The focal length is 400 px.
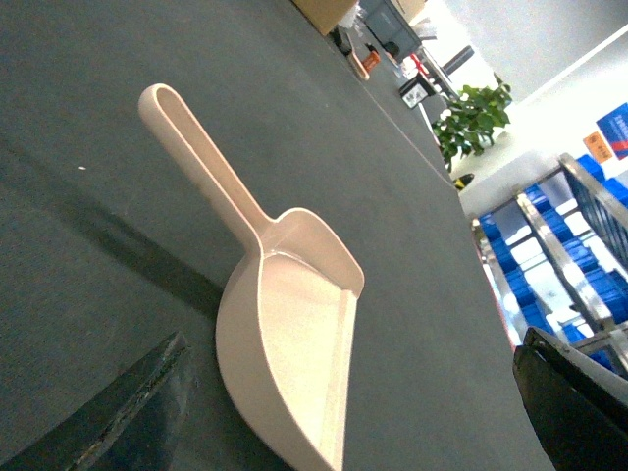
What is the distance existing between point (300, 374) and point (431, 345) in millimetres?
306

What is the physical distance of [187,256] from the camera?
317 mm

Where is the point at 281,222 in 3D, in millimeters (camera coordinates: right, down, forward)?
(-33, -20, 323)

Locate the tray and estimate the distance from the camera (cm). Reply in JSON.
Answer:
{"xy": [286, 354], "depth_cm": 33.6}

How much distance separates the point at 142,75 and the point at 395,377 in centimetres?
43.2

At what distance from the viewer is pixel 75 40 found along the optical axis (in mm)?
359

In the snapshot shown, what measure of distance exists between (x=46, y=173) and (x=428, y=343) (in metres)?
0.502

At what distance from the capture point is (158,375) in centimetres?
8.4

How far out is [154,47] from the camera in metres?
0.457

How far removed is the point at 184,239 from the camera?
32.5 centimetres

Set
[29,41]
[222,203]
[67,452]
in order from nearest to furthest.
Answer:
[67,452]
[222,203]
[29,41]

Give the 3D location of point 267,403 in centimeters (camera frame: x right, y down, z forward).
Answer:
(-3.3, 9.5, 23.7)

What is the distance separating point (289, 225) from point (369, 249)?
27.0 centimetres

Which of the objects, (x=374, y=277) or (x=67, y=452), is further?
(x=374, y=277)

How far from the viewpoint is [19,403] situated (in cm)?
19.0

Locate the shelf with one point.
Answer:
(565, 266)

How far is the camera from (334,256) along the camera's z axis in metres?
0.424

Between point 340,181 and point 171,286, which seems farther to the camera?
point 340,181

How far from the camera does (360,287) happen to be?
457mm
